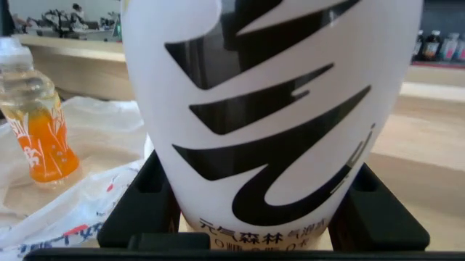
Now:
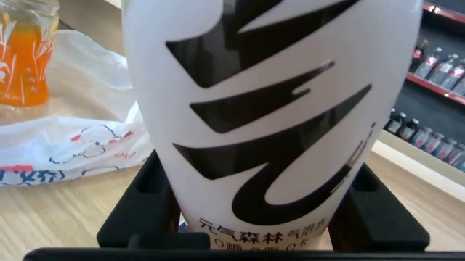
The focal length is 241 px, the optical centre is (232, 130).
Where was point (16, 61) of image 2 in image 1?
[41, 144]
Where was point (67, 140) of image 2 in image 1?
[104, 192]
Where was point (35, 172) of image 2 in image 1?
[91, 228]
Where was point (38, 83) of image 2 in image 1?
[65, 153]
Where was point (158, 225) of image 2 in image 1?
on the gripper
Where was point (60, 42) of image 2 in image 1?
[69, 112]
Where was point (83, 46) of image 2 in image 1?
[87, 107]
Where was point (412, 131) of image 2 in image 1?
[434, 45]
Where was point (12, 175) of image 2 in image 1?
[74, 236]
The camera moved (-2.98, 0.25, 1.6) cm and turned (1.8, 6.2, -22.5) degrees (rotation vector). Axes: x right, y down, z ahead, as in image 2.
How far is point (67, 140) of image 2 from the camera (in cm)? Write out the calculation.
Same point in image 1: (104, 192)
Lens distortion: small
Corrected for the turn = (104, 192) rotated by (-1.8, -6.2, 22.5) degrees = (51, 141)
Disparity in x = 51 - 67 = -16 px
Pixels from centre = 51 - 232 = -181 px
Depth = (focal length * move right - pixels from centre * move ahead) / disparity = (241 * (-2.98) - (-181) * 1.6) / (-16) = (-718.18 - (-289.6)) / (-16) = -428.58 / (-16) = 26.8 cm
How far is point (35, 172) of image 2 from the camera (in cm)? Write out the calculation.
Same point in image 1: (91, 228)
Lens distortion: small
Corrected for the turn = (91, 228) rotated by (-1.8, -6.2, 22.5) degrees = (20, 172)
Disparity in x = 20 - 35 = -15 px
Pixels from centre = 20 - 232 = -212 px
Depth = (focal length * move right - pixels from centre * move ahead) / disparity = (241 * (-2.98) - (-212) * 1.6) / (-15) = (-718.18 - (-339.2)) / (-15) = -378.98 / (-15) = 25.3 cm
